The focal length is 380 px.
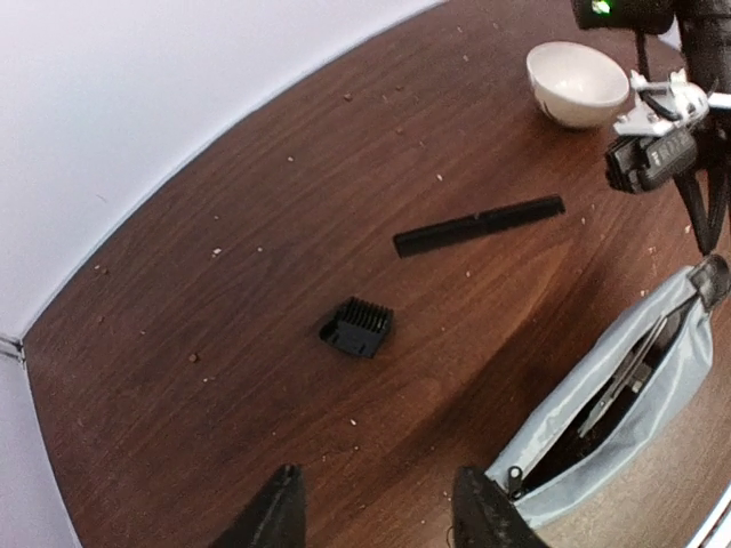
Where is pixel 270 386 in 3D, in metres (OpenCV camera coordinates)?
(-0.094, 0.090, 0.326)

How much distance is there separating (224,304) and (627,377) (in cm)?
35.6

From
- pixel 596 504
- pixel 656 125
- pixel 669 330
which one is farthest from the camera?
pixel 596 504

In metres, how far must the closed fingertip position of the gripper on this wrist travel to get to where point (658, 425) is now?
0.179

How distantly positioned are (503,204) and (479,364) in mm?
158

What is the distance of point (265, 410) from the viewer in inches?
12.51

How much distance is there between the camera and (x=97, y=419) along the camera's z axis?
34.4 cm

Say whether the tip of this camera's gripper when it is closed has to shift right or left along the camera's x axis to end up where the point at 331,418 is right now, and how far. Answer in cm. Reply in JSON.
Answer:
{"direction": "left", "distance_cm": 3.7}

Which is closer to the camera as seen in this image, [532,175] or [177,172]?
[532,175]

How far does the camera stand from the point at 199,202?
43.7cm

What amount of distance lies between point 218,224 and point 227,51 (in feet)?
0.819

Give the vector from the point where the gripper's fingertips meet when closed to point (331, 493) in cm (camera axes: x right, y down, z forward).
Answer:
(-3.6, 11.6, 18.6)

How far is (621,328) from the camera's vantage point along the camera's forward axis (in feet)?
0.660

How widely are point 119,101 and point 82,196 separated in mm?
144

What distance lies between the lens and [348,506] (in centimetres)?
27.3

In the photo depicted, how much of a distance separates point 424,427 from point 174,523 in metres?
0.259

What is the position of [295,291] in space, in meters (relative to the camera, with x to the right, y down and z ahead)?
(-0.076, 0.006, 0.360)

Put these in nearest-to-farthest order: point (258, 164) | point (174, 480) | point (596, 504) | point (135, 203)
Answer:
point (596, 504)
point (174, 480)
point (258, 164)
point (135, 203)

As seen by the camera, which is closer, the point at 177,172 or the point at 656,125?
the point at 656,125

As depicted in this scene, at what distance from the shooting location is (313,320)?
34.4 centimetres

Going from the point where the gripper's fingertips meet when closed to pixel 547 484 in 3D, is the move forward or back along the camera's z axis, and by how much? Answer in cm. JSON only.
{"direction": "forward", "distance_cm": 8.4}

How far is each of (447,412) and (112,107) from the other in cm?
51.9

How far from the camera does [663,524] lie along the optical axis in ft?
0.692

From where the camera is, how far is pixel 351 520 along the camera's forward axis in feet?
0.878

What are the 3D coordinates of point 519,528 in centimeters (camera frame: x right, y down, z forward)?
(2.8, 4.8, 6.2)

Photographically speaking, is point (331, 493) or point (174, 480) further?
point (174, 480)

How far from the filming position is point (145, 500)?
0.298 metres
